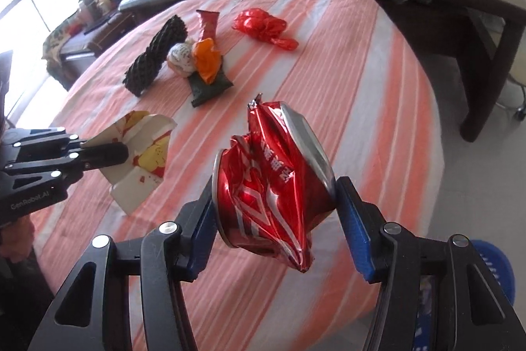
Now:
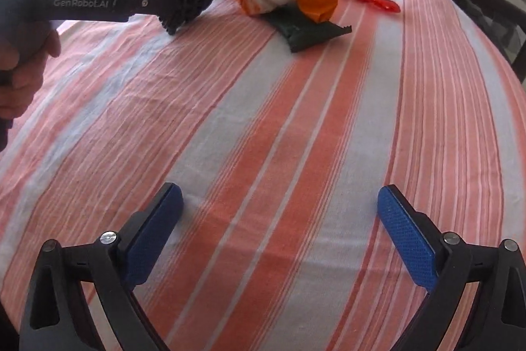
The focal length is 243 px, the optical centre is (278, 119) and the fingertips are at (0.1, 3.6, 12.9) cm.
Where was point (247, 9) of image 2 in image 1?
[178, 74]
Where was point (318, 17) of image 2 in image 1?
[207, 80]
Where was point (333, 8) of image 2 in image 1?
[216, 71]
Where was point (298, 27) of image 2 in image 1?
[198, 88]
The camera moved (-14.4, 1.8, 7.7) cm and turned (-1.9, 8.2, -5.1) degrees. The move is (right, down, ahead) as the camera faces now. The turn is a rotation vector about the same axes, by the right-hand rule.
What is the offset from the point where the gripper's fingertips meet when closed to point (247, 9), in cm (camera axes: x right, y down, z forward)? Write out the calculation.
In image 1: (178, 74)
Lens distortion: too large to triangulate
Depth by eye ≈ 20.8 cm
Right of the camera ≈ -2.9 cm
Down from the camera ≈ -10.2 cm
Offset = (right, down, depth) − fingertips = (-2.9, -10.2, 20.8) − (0.1, 3.6, 12.9) = (-3.0, -13.8, 7.9) cm
Would closing now pinch that exact spot? no
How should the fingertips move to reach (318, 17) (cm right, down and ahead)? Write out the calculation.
In image 1: (207, 80)
Lens distortion: small
Corrected for the turn = (207, 80) rotated by (1.9, -8.2, 5.1) degrees = (171, 61)
Parallax in x = 171 − 318 = -147 px
Pixels from centre = 171 − 278 = -107 px
Depth = (focal length × move right − pixels from centre × move ahead) ÷ parallax = (243 × (-14.4) − (-107) × 7.7) ÷ (-147) = (-3499.2 − (-823.9)) ÷ (-147) = -2675.3 ÷ (-147) = 18.2 cm
Right of the camera ≈ 3.2 cm
Down from the camera ≈ -8.2 cm
Offset = (right, down, depth) − fingertips = (3.2, -8.2, 18.2) − (0.1, 3.6, 12.9) = (3.1, -11.8, 5.3) cm
Would closing now pinch that exact spot? no
